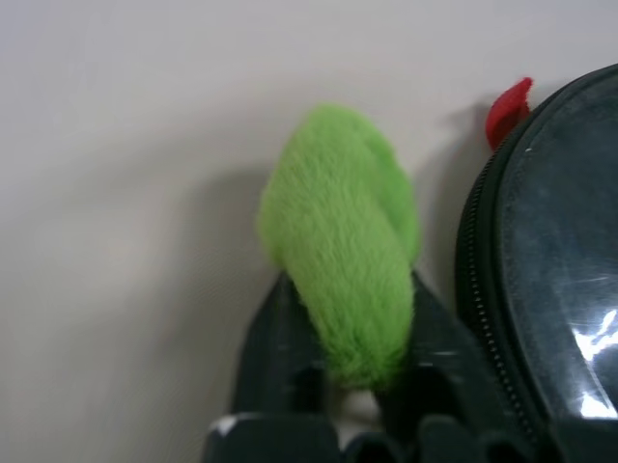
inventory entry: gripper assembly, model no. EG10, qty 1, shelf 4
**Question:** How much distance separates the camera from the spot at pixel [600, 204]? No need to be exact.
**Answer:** 12 centimetres

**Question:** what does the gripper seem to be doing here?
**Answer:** grasping a soft green item

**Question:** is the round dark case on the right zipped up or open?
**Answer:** the part of it in view looks zipped shut.

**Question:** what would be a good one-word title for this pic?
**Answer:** fuzzy

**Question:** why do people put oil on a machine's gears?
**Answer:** oil cuts down friction so the gears wear more slowly and run smoother.

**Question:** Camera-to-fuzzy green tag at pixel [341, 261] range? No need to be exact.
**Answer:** 6 centimetres

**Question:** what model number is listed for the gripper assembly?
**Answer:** EG10

